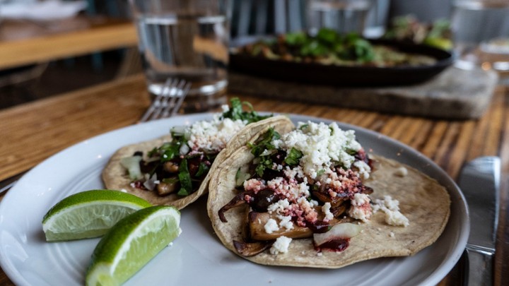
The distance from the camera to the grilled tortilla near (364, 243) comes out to 333 millimeters.
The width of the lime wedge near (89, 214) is 27 millimeters.
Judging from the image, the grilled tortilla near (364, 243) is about 140 millimeters long.
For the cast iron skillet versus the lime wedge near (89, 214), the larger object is the cast iron skillet.
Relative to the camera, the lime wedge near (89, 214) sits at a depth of 335 millimeters.
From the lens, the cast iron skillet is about 541 millimeters away.
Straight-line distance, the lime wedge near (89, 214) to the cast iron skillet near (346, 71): 291 millimeters.
